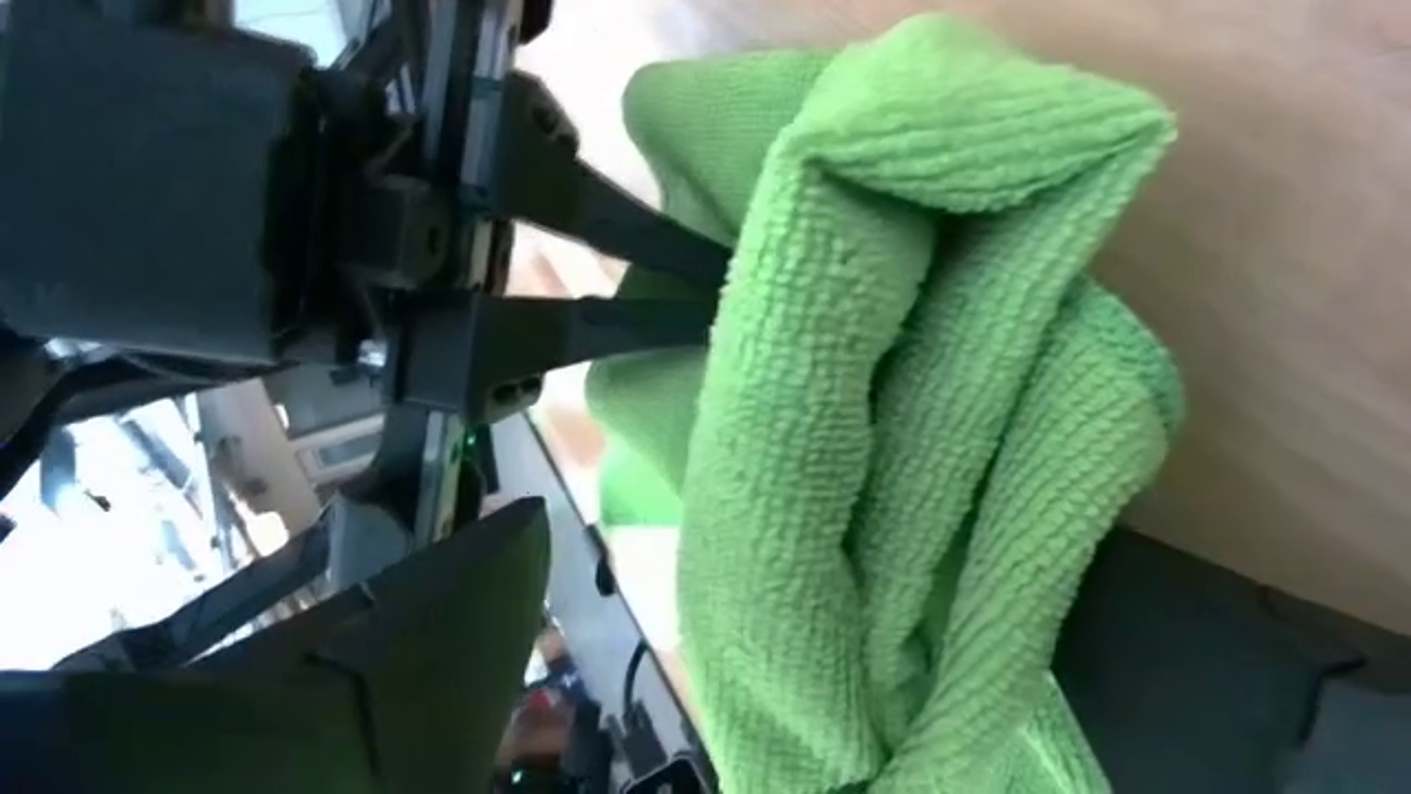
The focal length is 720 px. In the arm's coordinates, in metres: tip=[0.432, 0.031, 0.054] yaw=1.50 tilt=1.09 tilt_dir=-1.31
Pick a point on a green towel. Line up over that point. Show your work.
Green towel: pixel (898, 451)
Where the gripper would land: (1051, 408)
Gap right in the picture ≈ 0.013 m, after correcting for the viewing angle (in raw pixels, the point is left of the landing spot)
Gap up in the picture ≈ 0.022 m, after correcting for the viewing angle (in raw pixels, the point is below the landing spot)
Picture right, in the arm's axes = (cos(yaw), sin(yaw)) = (cos(1.50), sin(1.50)) = (0.071, 0.997)
Picture up, in the arm's axes = (-sin(yaw), cos(yaw)) = (-0.997, 0.071)
Move = gap right × picture right + gap up × picture up = 0.013 × (0.071, 0.997) + 0.022 × (-0.997, 0.071) = (-0.021, 0.015) m
Goal = tip + move = (0.432, 0.031) + (-0.021, 0.015) = (0.411, 0.046) m
Distance to move = √((-0.021)² + 0.015²) = 0.026 m
Lined up before moving (within 0.02 m)? 0.026 ≥ 0.02, so no
